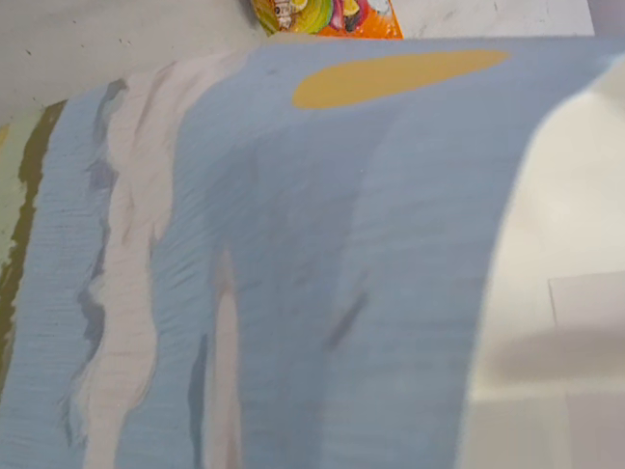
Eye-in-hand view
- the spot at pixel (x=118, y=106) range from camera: 137mm
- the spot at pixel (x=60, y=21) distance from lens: 344mm
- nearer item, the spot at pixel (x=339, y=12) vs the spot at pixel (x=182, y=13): the spot at pixel (x=182, y=13)
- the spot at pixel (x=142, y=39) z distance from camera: 377mm
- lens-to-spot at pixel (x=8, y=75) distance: 317mm
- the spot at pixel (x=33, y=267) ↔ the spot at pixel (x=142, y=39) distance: 267mm
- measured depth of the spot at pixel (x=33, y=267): 140mm
